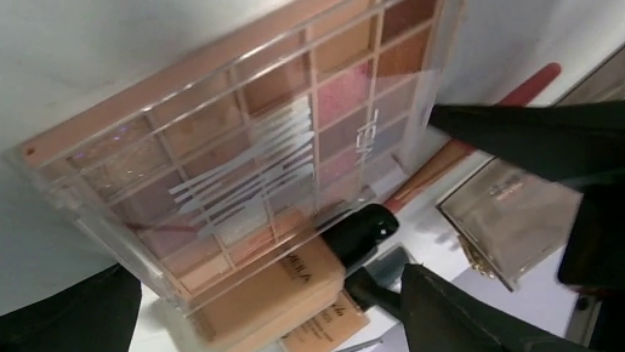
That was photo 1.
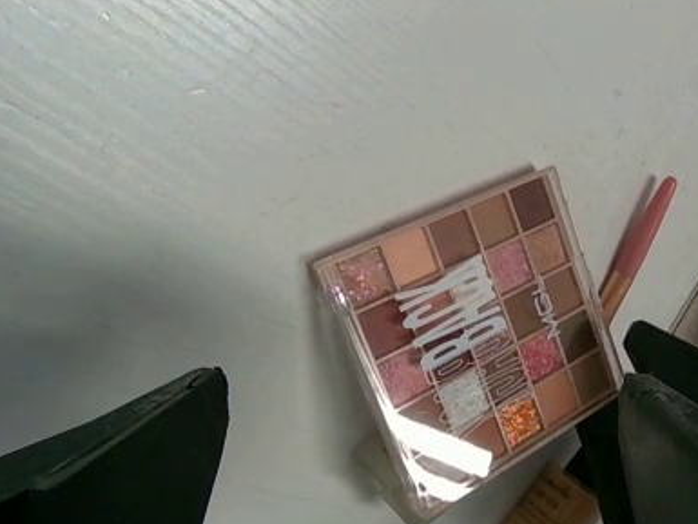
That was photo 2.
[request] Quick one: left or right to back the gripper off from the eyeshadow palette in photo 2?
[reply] left
